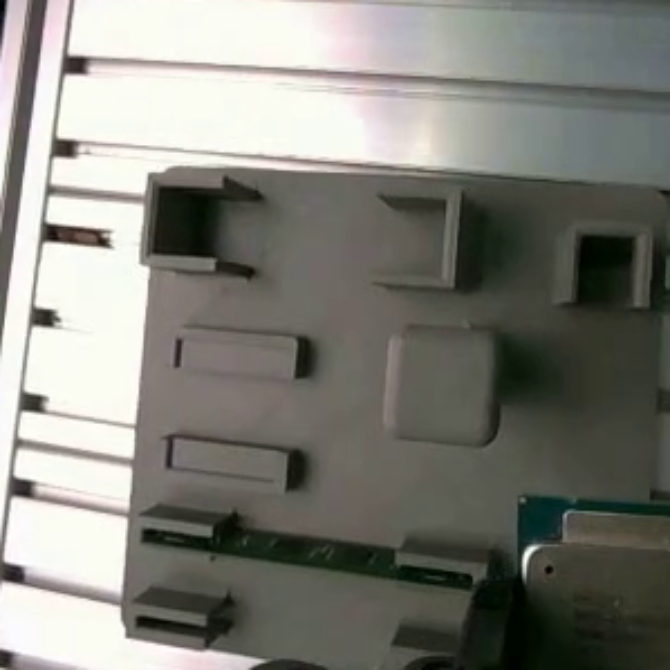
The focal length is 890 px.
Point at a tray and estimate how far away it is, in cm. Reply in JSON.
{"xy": [411, 399], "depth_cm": 22.4}
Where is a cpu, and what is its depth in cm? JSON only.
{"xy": [648, 655], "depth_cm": 12.0}
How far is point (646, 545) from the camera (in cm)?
12.7
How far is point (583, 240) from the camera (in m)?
0.31
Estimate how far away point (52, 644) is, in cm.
37.9
